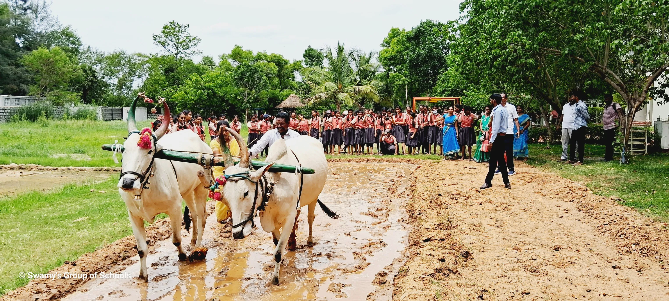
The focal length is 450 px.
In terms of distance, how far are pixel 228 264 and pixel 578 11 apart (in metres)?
11.7

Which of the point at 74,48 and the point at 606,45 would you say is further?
the point at 74,48

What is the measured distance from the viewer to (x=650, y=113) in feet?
83.3

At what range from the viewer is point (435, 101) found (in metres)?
24.7

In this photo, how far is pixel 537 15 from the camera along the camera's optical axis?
529 inches

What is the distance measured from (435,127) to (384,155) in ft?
7.55

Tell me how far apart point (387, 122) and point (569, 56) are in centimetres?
751

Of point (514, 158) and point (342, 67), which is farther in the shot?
point (342, 67)

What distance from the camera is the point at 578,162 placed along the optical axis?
12.9 m

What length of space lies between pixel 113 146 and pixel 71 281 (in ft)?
5.66

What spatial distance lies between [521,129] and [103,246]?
1224 cm

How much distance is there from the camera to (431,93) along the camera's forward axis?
35281 millimetres

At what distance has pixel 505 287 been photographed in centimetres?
482

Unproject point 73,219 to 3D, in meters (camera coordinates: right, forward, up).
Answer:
(-4.62, 8.02, -1.22)

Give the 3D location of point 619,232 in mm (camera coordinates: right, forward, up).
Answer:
(4091, 6516, -1172)

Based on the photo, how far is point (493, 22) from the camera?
1332cm

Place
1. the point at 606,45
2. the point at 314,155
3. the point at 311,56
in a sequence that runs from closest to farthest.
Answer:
the point at 314,155
the point at 606,45
the point at 311,56

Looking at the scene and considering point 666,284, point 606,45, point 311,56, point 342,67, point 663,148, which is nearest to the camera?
point 666,284

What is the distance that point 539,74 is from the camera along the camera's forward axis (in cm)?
1617

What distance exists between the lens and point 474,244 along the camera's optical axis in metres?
6.32

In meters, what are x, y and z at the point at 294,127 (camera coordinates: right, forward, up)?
(-1.64, 18.48, 0.94)

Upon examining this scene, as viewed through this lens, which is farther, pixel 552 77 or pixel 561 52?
pixel 552 77

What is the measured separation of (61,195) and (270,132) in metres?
5.99
